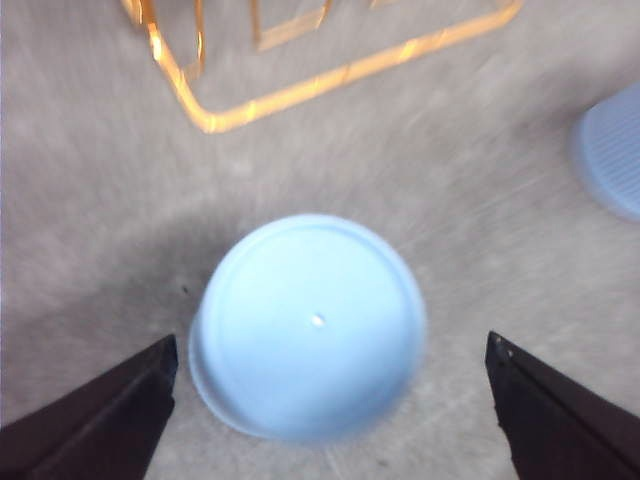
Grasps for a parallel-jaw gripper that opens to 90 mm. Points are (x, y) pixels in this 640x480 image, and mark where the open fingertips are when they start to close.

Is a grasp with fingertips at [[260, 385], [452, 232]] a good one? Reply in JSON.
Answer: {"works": false, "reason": "finger_hits_object"}

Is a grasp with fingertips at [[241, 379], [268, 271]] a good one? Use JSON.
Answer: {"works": false, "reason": "too_narrow"}

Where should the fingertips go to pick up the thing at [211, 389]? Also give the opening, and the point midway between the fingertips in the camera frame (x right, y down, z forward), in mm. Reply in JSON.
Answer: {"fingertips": [[235, 228], [369, 446]], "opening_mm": 79, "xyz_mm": [-10, 29, 141]}

